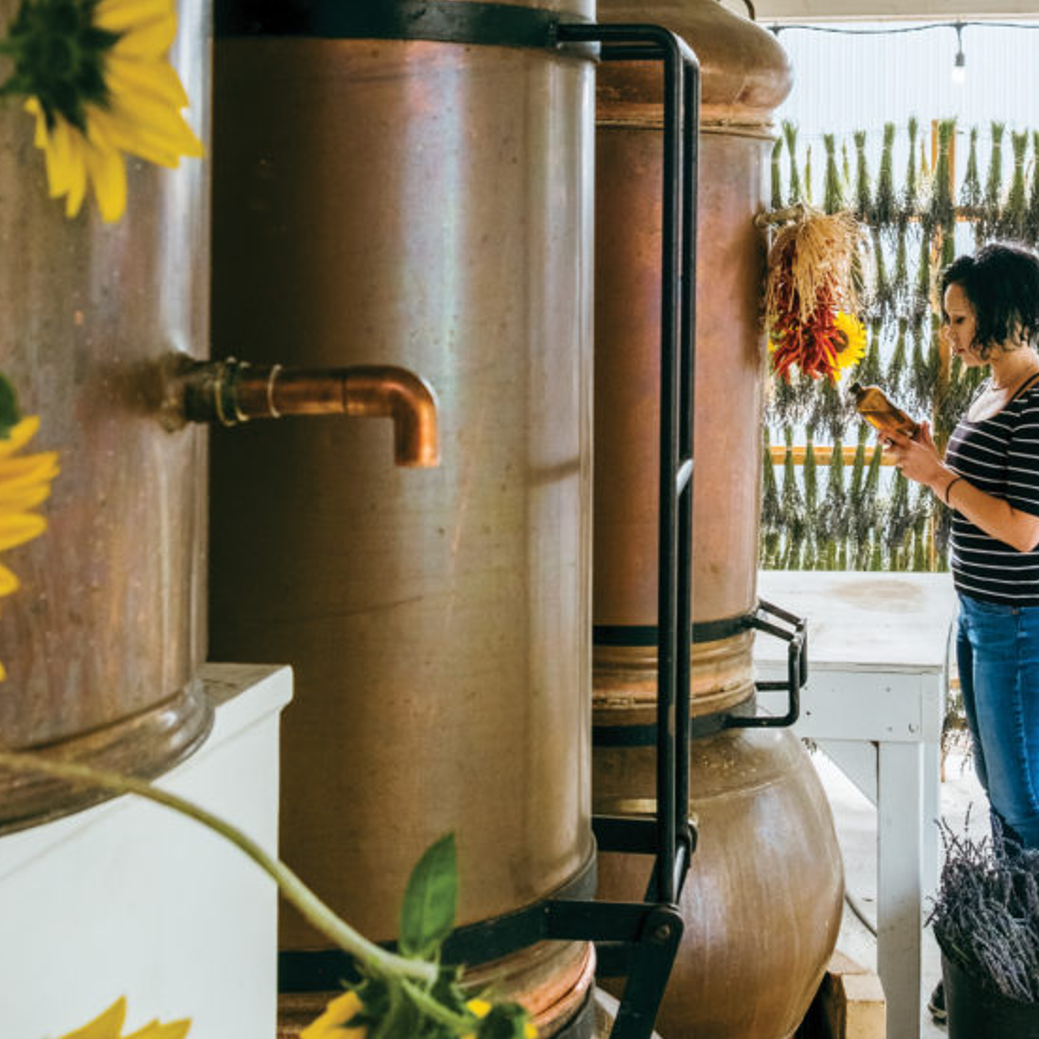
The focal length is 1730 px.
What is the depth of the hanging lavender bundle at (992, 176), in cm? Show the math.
Endpoints: (999, 123), (988, 240)
True size ≈ 36.2 cm
Apparent size = √((999 - 988)² + (240 - 123)²) = 118 px
Depth = focal length × true size / apparent size = 1730 × 36.2 / 118 = 530.7 cm
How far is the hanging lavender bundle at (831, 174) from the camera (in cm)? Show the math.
Endpoints: (832, 135), (832, 213)
True size ≈ 24.0 cm
Apparent size = 213 - 135 = 78 px
Depth = focal length × true size / apparent size = 1730 × 24.0 / 78 = 532.3 cm
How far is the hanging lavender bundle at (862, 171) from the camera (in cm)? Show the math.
Endpoints: (860, 131), (864, 221)
True size ≈ 28.0 cm
Apparent size = √((864 - 860)² + (221 - 131)²) = 90 px
Depth = focal length × true size / apparent size = 1730 × 28.0 / 90 = 538.2 cm
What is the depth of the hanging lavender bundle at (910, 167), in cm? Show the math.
Endpoints: (912, 119), (909, 215)
True size ≈ 29.6 cm
Apparent size = √((912 - 909)² + (215 - 119)²) = 96 px
Depth = focal length × true size / apparent size = 1730 × 29.6 / 96 = 533.4 cm
